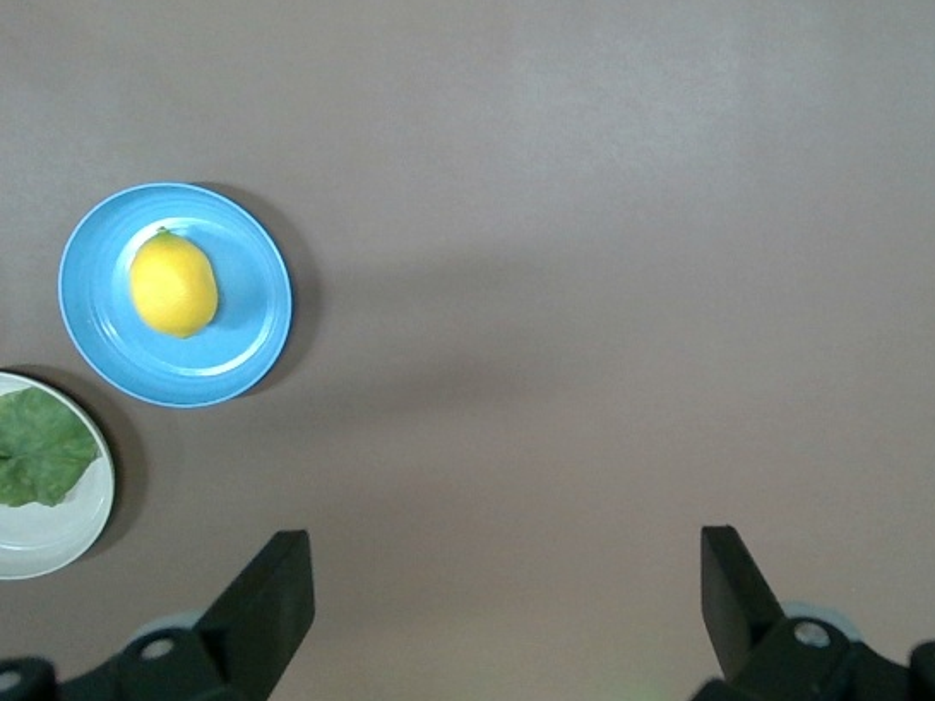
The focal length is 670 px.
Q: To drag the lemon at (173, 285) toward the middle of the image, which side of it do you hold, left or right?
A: Right
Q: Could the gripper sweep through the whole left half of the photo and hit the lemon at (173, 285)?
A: Yes
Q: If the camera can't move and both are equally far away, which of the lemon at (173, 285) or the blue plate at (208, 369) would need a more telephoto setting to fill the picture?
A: The lemon
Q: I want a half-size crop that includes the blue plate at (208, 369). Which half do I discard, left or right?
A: Right
